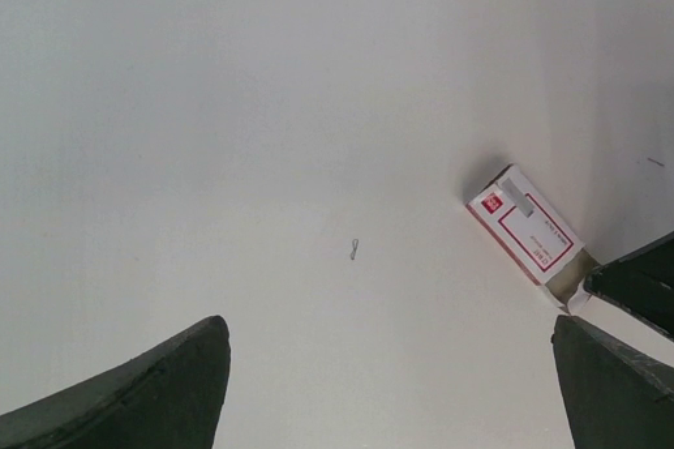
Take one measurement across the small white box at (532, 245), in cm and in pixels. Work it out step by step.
Actual span ≈ 4.0 cm
Opposite edges: (516, 261), (562, 219)
Apparent span = √((562 − 516)² + (261 − 219)²) = 62 px
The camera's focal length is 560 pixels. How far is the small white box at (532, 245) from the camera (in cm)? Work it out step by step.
Distance from the camera = focal length × actual span ÷ apparent span = 560 × 4.0 ÷ 62 = 36.1 cm
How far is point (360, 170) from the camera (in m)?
0.342
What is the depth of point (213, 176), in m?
0.327
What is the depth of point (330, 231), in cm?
33.5
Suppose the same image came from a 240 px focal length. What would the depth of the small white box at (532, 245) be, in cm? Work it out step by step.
Distance from the camera = focal length × actual span ÷ apparent span = 240 × 4.0 ÷ 62 = 15.5 cm
